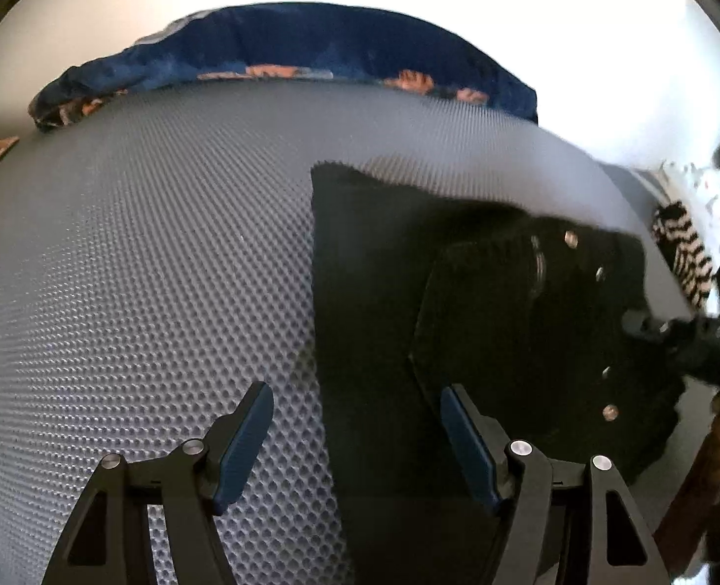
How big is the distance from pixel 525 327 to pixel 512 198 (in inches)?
6.52

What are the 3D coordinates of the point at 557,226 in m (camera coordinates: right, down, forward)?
(0.132, -0.045, 0.169)

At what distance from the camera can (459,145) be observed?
0.291 metres

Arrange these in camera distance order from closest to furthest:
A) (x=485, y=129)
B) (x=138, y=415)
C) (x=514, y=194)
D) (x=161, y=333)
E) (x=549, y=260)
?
(x=138, y=415) < (x=161, y=333) < (x=549, y=260) < (x=514, y=194) < (x=485, y=129)

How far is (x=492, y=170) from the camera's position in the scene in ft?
0.910

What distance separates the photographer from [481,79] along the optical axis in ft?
1.117

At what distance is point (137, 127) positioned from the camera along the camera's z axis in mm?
224

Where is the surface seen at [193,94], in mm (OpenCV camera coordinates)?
(-200, -245, 271)

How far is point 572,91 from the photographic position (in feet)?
1.323

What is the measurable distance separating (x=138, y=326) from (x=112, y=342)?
0.065 feet

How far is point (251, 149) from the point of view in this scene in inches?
8.65

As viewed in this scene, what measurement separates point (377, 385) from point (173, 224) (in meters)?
0.158

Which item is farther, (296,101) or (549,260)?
(296,101)

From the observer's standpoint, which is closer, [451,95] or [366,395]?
[366,395]

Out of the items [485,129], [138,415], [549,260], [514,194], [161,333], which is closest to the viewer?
[138,415]

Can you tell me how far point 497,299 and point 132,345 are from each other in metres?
0.193

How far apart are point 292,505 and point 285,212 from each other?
0.543 ft

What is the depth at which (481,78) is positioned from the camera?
339 millimetres

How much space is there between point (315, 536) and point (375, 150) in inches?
10.84

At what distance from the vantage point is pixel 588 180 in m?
0.373

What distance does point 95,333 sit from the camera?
0.120 m

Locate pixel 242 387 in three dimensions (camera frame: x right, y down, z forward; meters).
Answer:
(-0.054, 0.043, 0.127)
